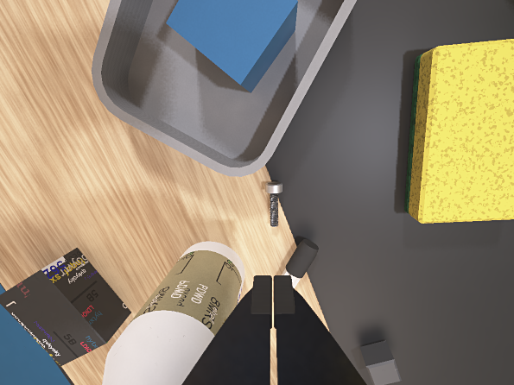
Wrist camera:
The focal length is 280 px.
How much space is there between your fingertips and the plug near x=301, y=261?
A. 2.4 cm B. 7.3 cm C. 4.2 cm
B
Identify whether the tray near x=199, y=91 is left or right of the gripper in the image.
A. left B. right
A
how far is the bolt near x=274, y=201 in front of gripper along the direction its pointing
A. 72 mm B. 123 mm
A
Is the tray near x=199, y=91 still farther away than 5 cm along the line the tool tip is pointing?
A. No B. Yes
B
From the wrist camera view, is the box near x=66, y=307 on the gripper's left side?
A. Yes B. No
A
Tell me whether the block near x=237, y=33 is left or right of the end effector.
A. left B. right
A
